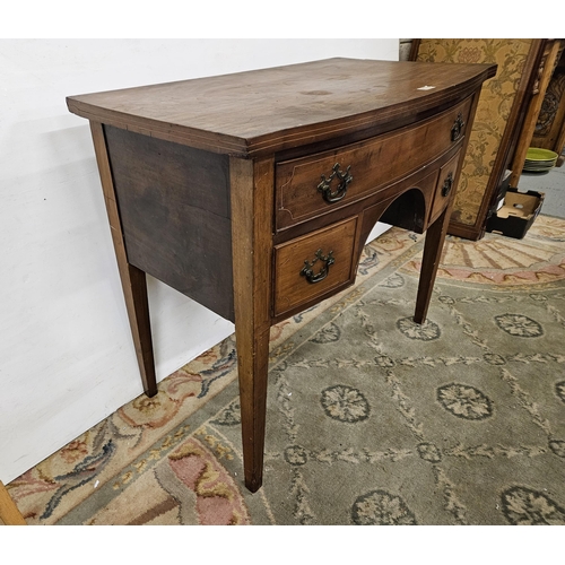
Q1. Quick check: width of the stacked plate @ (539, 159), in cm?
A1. 24.3 cm.

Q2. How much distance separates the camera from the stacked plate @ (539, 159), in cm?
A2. 476.7 cm.

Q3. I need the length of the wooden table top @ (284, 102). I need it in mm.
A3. 1021 mm.

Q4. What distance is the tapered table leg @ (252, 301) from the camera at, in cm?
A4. 149.1 cm.

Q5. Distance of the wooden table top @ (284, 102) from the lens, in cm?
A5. 156.8 cm.

